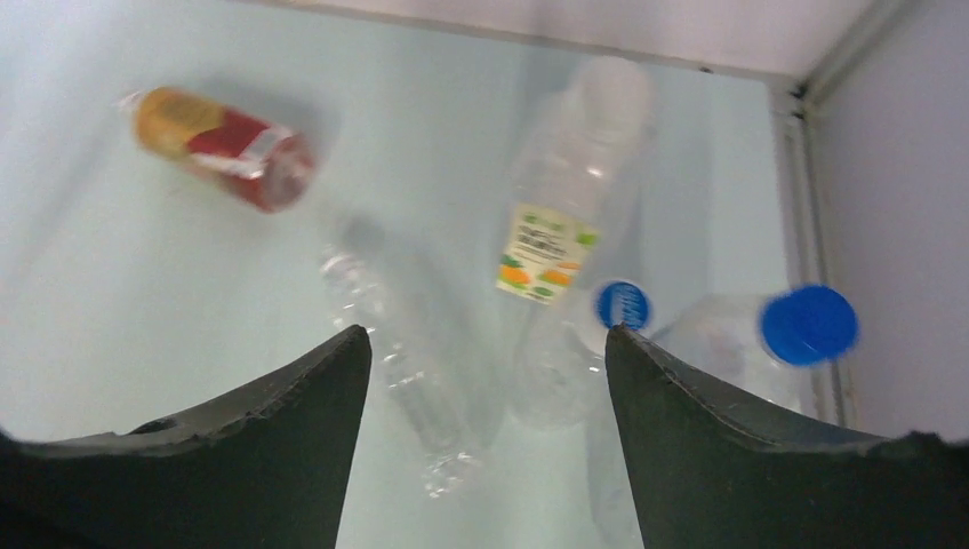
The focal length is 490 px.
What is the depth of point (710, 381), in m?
0.097
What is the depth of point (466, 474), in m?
0.376
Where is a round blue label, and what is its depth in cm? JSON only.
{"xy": [623, 305], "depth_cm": 20.7}
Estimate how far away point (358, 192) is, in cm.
46.1
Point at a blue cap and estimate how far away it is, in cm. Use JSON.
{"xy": [810, 324], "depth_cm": 18.7}
